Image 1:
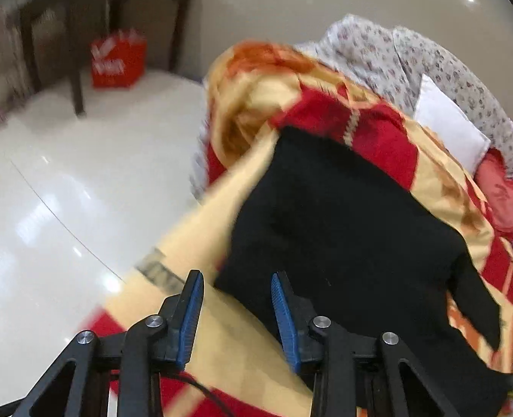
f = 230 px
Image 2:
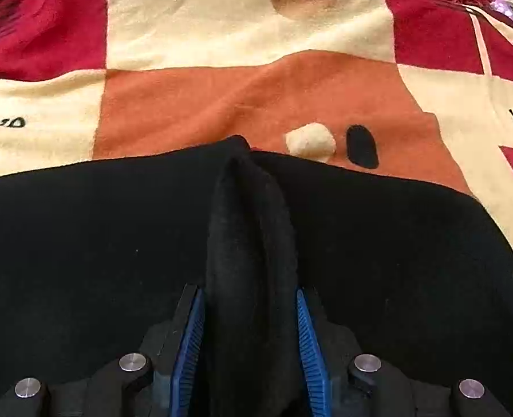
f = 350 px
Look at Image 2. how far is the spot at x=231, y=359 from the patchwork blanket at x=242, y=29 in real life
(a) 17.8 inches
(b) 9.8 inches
b
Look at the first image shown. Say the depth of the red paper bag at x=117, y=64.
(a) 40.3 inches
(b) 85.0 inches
a
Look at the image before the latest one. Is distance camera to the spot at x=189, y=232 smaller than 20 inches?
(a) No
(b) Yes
b
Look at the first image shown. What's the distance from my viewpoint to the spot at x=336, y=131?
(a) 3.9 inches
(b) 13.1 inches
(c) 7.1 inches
b
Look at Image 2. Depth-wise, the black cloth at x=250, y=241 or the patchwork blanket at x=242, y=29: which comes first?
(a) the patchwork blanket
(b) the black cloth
b
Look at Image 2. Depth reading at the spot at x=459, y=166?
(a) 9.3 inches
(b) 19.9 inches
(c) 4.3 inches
a
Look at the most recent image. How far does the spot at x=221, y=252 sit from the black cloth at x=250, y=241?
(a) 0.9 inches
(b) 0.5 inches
b
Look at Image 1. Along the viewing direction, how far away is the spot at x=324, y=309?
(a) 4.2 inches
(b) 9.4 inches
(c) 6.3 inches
c
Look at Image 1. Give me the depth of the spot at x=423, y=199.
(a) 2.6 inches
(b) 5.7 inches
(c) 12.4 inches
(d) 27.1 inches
c
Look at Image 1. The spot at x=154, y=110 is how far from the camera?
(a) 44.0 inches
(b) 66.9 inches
a
